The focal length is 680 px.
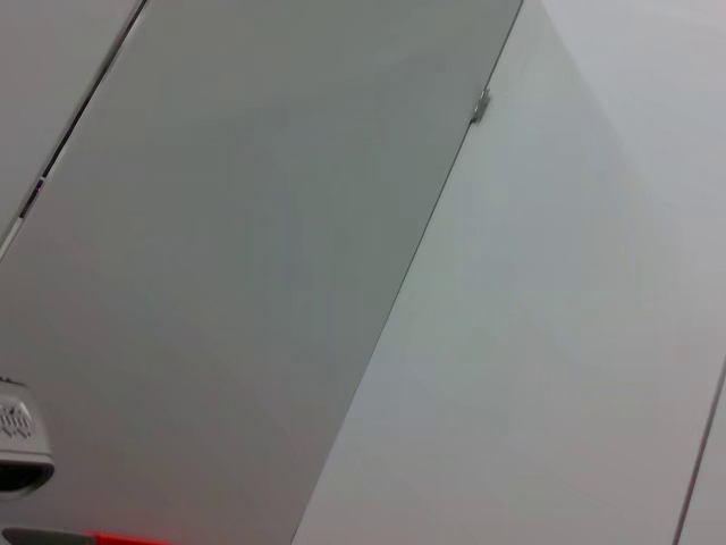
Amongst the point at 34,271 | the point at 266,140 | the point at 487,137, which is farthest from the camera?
the point at 487,137

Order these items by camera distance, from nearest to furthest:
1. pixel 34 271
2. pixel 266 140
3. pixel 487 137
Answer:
1. pixel 34 271
2. pixel 266 140
3. pixel 487 137

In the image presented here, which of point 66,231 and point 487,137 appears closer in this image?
point 66,231

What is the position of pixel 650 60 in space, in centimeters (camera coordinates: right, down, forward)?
(27.9, -21.3, 69.2)

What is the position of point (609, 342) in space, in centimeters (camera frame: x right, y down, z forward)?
(20.5, 5.8, 59.4)

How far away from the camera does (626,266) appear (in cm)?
61.5

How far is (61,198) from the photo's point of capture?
566 mm

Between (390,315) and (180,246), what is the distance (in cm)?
24.3

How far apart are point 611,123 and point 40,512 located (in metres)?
0.632

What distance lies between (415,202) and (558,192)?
6.21 inches

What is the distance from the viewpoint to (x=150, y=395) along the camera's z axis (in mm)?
620

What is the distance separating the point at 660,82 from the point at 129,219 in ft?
1.692

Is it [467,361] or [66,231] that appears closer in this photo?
[66,231]

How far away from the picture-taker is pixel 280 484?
0.695 meters

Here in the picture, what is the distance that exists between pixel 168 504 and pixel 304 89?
0.412 metres

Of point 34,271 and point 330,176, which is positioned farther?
point 330,176

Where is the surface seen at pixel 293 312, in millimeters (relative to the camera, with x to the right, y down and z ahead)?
(-78, 39, 690)

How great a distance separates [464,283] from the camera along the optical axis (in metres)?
0.713

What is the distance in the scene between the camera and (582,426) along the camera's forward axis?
576mm

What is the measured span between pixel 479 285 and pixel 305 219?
0.189 m

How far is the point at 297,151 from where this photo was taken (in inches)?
26.69

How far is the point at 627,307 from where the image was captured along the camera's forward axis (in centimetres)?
59.8

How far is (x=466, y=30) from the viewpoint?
0.785 meters
